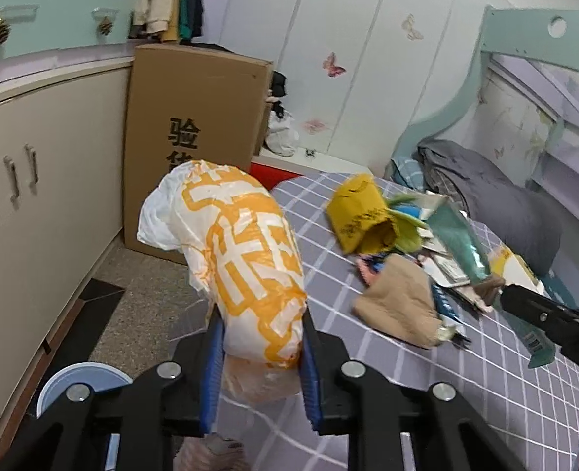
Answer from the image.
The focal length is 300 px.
1. What's the distance from my viewpoint to pixel (187, 215)?
12.0cm
2. What's the distance from my viewpoint to pixel (274, 333)?
9.6cm
3. What's the distance from my viewpoint to pixel (459, 133)?
154.8cm
4. What's the distance from my viewpoint to pixel (66, 95)?
52.4cm
5. What's the distance from my viewpoint to pixel (458, 366)?
22.2cm
6. What's the distance from my viewpoint to pixel (286, 254)?
11.5cm
7. Find the depth of pixel (500, 161).
161.4cm
